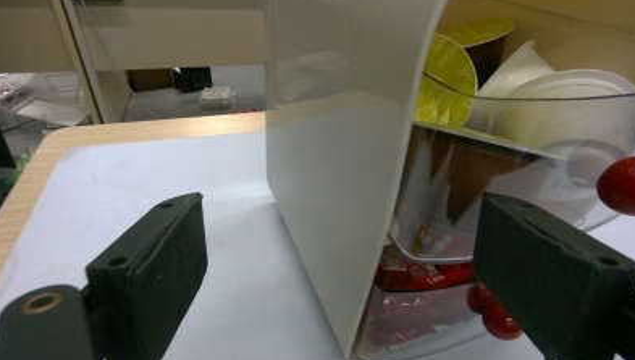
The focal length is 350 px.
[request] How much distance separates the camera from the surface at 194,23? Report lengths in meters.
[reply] The camera is 1.367 m from the surface at 194,23.
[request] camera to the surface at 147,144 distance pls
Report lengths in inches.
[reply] Its depth is about 13.9 in.
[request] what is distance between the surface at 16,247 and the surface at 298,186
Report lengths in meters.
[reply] My estimate is 0.205 m.
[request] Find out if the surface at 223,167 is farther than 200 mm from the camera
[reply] yes
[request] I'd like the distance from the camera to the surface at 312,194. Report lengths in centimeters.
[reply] Looks like 18.2 cm.
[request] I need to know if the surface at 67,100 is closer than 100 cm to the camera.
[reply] no
